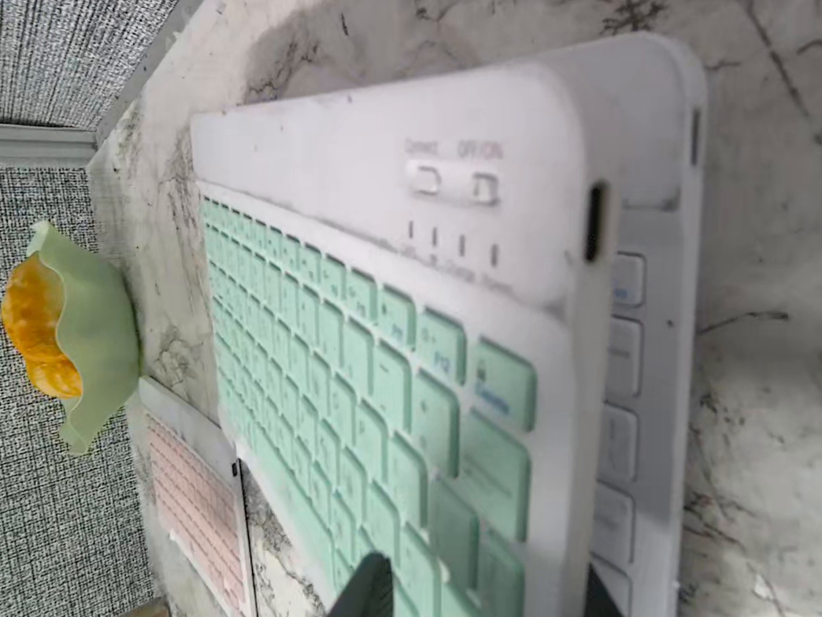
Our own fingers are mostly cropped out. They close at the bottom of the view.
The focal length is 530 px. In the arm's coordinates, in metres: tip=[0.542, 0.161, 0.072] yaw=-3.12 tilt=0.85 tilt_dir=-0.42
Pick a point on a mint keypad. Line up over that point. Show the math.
Mint keypad: pixel (378, 364)
Going straight down, the gripper lands at: (478, 591)
Offset right in the image ≈ -0.031 m
Offset up in the image ≈ 0.033 m
Image right, in the arm's axes = (cos(yaw), sin(yaw)) = (cos(-3.12), sin(-3.12)) = (-1.000, -0.022)
Image up, in the arm's axes = (-sin(yaw), cos(yaw)) = (0.022, -1.000)
Move = offset right * image right + offset up * image up = -0.031 * (-1.000, -0.022) + 0.033 * (0.022, -1.000) = (0.032, -0.032) m
Goal = tip + move = (0.542, 0.161) + (0.032, -0.032) = (0.574, 0.129) m
Length of the move = sqrt(0.032^2 + (-0.032)^2) = 0.045 m
Lined up before moving (within 0.02 m)? 0.045 >= 0.02, so no
